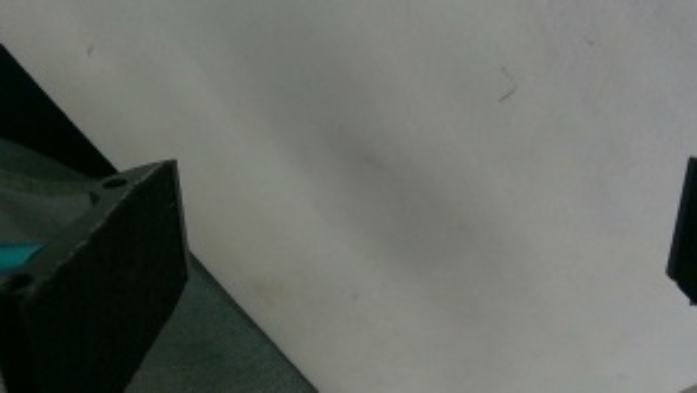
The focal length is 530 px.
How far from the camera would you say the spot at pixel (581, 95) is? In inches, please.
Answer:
Maybe 5 in.
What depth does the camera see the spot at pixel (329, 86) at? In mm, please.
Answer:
It's roughly 128 mm from the lens.
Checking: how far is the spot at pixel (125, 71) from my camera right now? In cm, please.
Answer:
I'd say 13 cm.
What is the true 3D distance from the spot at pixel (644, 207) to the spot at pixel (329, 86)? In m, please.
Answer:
It comes to 0.08 m.
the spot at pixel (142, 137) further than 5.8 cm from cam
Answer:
Yes.
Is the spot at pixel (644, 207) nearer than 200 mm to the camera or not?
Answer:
Yes.
